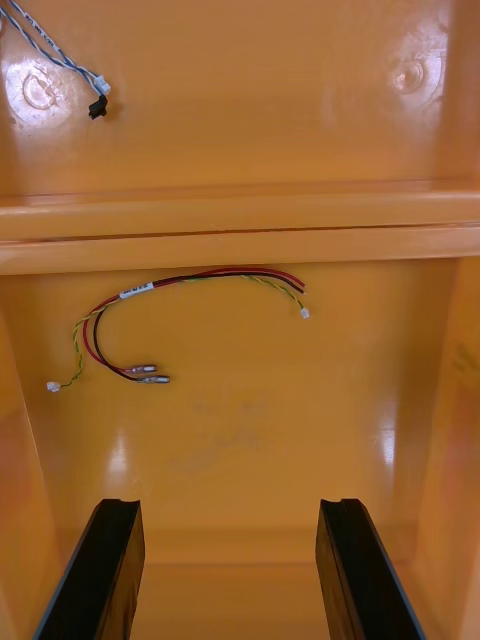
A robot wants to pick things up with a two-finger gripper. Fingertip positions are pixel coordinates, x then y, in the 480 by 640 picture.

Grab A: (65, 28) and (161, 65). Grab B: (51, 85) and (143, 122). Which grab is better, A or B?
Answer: B

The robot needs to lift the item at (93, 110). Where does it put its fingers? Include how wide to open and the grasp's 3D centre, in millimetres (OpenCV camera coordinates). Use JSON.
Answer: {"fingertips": [[75, 110], [130, 100]], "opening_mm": 32, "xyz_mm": [-73, -122, 222]}

